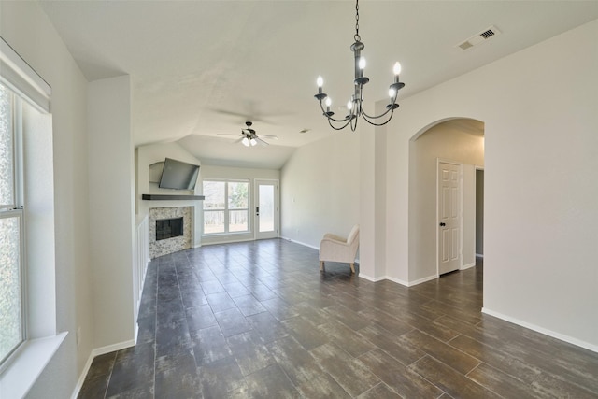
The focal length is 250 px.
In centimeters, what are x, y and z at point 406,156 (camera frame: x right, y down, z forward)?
(166, -66, 379)

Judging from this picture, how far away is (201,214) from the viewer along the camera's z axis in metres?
7.05

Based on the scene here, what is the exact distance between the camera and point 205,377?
191 cm

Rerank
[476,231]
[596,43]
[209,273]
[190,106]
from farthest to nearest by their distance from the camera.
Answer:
[476,231] > [209,273] > [190,106] > [596,43]

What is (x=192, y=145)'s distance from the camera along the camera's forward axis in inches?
249

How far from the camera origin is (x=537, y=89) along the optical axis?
2.51 metres

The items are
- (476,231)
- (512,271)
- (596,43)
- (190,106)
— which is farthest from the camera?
(476,231)

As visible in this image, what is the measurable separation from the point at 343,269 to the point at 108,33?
452 centimetres

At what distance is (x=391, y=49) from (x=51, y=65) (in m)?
2.72

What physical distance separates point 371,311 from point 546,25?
332 cm

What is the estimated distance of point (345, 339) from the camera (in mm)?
2402

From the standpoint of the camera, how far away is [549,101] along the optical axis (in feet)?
7.97

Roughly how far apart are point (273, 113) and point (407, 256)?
129 inches

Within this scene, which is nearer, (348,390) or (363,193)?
(348,390)

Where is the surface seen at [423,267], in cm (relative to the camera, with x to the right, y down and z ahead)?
(204, 112, 403)

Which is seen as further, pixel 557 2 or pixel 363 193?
pixel 363 193

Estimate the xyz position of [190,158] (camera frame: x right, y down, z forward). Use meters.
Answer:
(-2.94, -1.11, 6.64)

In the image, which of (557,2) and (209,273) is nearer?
(557,2)

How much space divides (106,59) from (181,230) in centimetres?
524

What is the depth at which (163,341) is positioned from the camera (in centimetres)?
240

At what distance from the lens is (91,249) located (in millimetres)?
2123

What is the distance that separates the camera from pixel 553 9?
202cm

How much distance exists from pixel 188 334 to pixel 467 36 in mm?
3997
